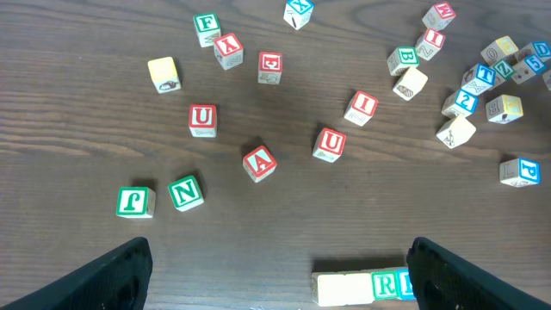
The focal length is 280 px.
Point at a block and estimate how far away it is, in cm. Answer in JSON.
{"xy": [136, 197], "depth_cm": 29.8}
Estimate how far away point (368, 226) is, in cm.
35.3
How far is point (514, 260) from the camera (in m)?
0.36
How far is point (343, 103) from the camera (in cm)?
40.3
